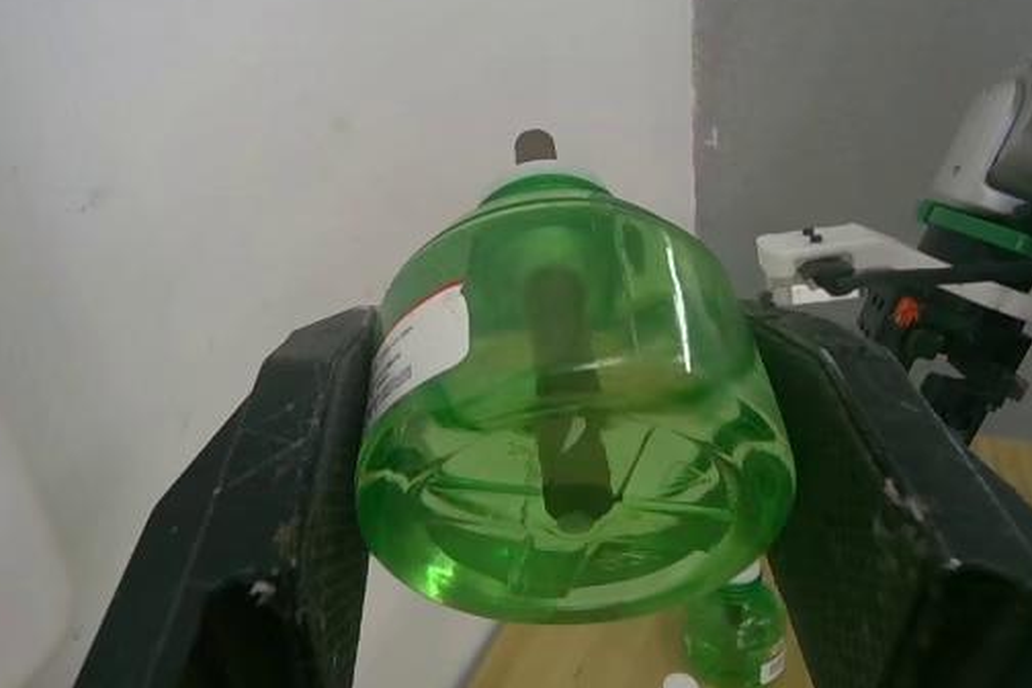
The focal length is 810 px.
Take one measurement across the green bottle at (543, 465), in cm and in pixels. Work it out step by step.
Actual span ≈ 4.5 cm
Opposite edges: (447, 605), (700, 242)
Span in pixels = sqrt((700 - 447)^2 + (605 - 242)^2) = 442 px
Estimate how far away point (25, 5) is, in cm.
16.6
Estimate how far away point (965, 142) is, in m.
0.309
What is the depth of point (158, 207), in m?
0.199
